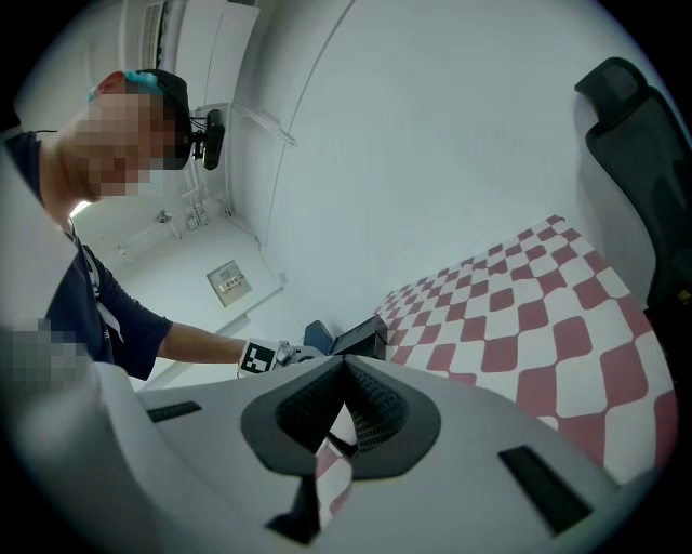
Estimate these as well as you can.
The distance between the camera and the spot at pixel <331, 157> comes out to 87.3 cm.
Along the camera's viewing axis, the spot at pixel <205, 318> is 174.4 cm out.
From where the picture was taken, the spot at pixel <479, 177> is about 48.0 cm away.
In this image, the depth of the spot at pixel <449, 167> is roughly 53.6 cm.
The range from the camera to the spot at pixel <222, 396> is 5.0 cm.
The spot at pixel <218, 208> sits 217.8 cm from the camera.
